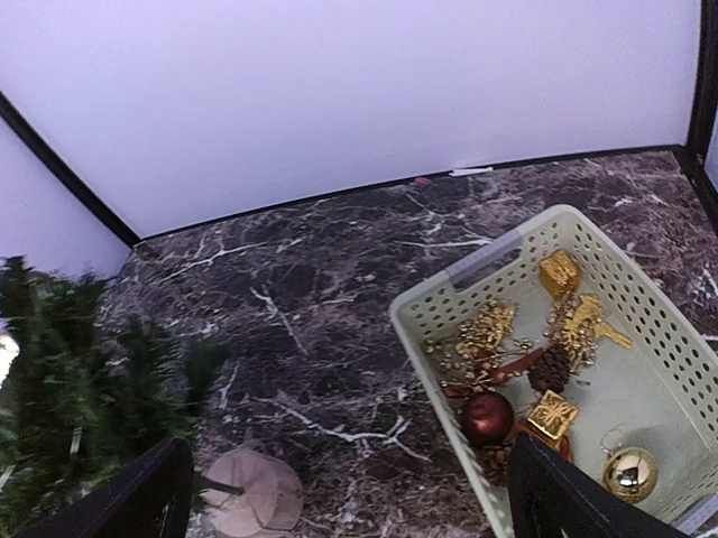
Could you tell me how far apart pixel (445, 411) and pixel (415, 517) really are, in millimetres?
118 millimetres.

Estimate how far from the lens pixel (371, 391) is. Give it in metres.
0.392 metres.

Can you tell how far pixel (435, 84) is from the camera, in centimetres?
46.5 centimetres.

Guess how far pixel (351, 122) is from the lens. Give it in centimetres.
54.3 centimetres.

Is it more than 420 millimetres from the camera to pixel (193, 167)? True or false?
True.

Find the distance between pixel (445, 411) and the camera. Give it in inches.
10.8 inches.

